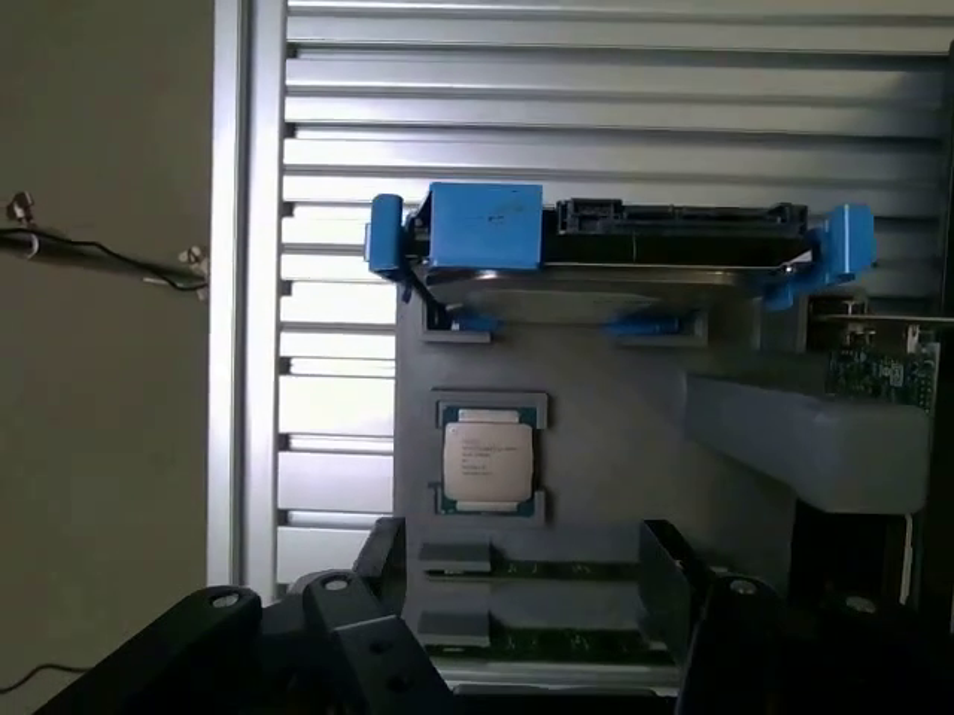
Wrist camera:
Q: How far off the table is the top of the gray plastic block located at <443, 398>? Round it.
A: 0.02 m
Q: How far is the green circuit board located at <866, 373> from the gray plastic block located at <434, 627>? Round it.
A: 0.22 m
